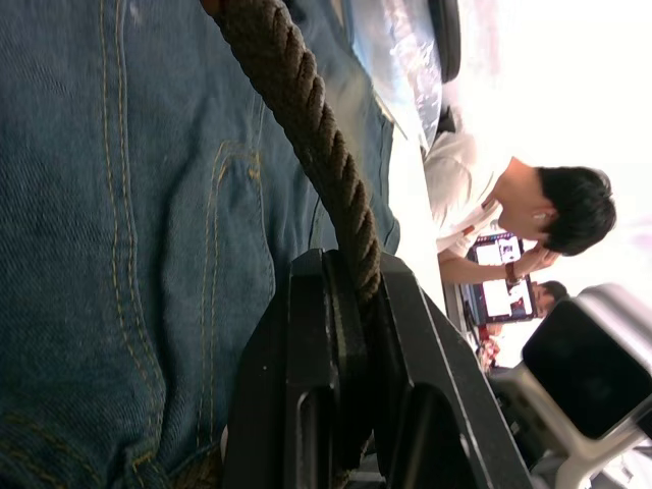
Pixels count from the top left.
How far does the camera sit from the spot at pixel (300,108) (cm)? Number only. 6.8
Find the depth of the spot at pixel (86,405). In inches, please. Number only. 4.2
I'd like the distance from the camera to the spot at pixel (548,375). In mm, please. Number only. 158
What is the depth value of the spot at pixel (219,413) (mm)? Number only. 148
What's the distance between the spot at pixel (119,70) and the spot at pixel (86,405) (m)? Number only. 0.115
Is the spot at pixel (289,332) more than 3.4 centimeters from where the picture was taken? Yes
